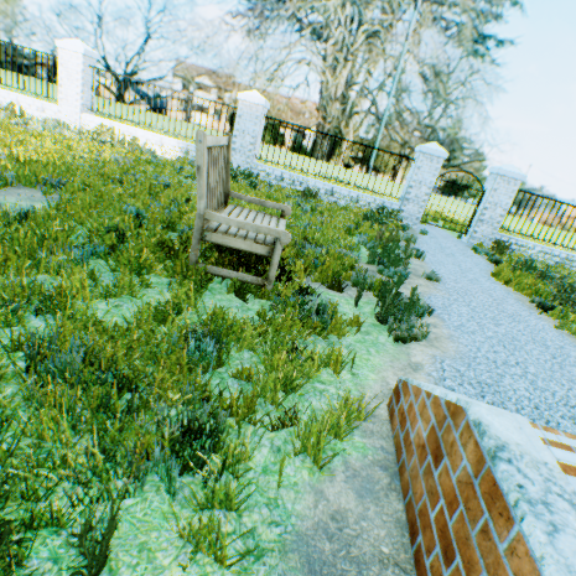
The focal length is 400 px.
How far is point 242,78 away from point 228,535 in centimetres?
6627

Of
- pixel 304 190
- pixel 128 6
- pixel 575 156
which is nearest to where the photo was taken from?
pixel 304 190

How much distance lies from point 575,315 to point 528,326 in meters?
2.02

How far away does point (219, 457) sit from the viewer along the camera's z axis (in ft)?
6.12

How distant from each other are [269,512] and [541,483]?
1137 millimetres

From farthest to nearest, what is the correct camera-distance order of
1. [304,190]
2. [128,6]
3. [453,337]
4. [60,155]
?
[128,6] > [304,190] > [60,155] > [453,337]

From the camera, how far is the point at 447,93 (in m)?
60.0

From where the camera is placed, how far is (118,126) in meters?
13.1

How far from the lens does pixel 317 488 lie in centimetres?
197

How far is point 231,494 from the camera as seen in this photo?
1.70 meters

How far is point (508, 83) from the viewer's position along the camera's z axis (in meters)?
57.6

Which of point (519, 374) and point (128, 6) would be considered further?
point (128, 6)

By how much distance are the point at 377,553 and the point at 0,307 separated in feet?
8.83

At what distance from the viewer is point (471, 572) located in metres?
1.26

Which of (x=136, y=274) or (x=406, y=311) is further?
(x=406, y=311)

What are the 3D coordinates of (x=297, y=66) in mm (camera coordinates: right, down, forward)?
(1531, -31740, 60112)

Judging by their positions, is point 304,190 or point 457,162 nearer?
point 304,190

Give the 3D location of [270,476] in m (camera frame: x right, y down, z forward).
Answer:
(-0.09, 0.98, 1.97)

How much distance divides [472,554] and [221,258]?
3.74 metres

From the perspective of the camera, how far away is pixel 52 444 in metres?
1.85

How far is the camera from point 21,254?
3.58 meters

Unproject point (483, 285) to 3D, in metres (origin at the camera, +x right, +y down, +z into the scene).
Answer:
(3.80, -0.02, 7.62)

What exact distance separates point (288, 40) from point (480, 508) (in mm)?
67146
